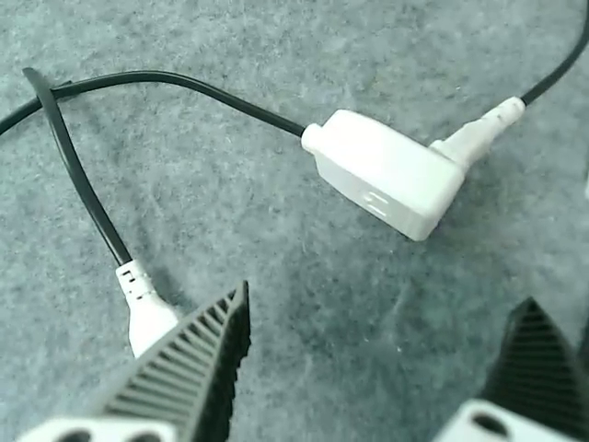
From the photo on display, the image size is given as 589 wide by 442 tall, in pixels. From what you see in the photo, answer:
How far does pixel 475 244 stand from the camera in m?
0.148

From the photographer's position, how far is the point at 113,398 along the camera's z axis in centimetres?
8.2

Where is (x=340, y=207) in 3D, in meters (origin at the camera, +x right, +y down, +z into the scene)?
(0.018, -0.005, 0.160)

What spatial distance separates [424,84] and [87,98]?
151mm

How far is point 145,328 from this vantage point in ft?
0.488

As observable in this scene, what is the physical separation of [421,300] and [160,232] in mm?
104

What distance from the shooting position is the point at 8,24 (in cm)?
21.8

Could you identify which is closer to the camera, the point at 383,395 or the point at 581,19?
the point at 383,395

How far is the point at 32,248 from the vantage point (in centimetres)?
17.7

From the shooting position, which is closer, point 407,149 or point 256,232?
point 407,149

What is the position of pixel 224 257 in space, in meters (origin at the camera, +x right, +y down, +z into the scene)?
(-0.027, 0.014, 0.162)

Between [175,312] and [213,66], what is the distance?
0.358ft

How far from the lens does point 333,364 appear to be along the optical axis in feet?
0.473

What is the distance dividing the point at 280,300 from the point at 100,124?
116 mm

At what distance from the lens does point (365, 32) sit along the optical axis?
180mm

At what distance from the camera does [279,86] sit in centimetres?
18.0

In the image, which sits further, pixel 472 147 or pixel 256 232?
pixel 256 232

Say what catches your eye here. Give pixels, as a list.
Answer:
- black cord (87, 197)
